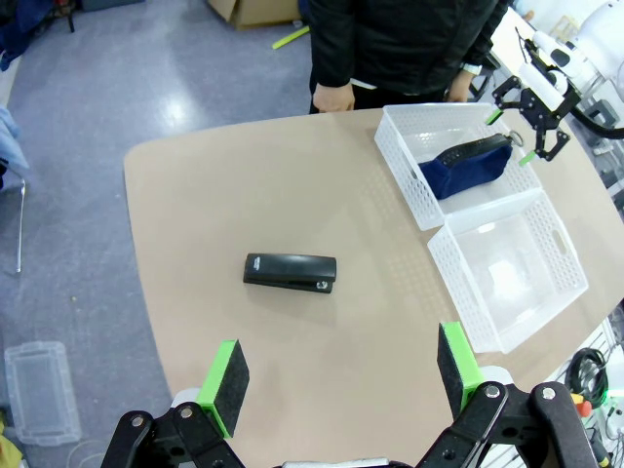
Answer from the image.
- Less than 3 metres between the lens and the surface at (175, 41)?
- yes
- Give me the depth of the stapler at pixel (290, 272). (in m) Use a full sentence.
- The estimated depth of the stapler at pixel (290, 272) from the camera is 0.427 metres.
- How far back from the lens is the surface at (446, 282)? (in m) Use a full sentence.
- Looking through the camera, the surface at (446, 282) is about 0.527 metres away.
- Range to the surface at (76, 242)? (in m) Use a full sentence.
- From the lens, the surface at (76, 242) is about 1.254 metres away.
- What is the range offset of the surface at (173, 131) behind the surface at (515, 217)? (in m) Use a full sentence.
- Behind the surface at (515, 217), at a greater camera distance, sits the surface at (173, 131), by 0.952 metres.
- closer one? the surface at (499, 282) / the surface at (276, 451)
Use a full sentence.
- Between the surface at (499, 282) and the surface at (276, 451), the one closer to the camera is the surface at (276, 451).
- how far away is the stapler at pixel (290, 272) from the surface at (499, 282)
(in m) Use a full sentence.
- The vector from the surface at (499, 282) to the stapler at pixel (290, 272) has a length of 0.379 metres.
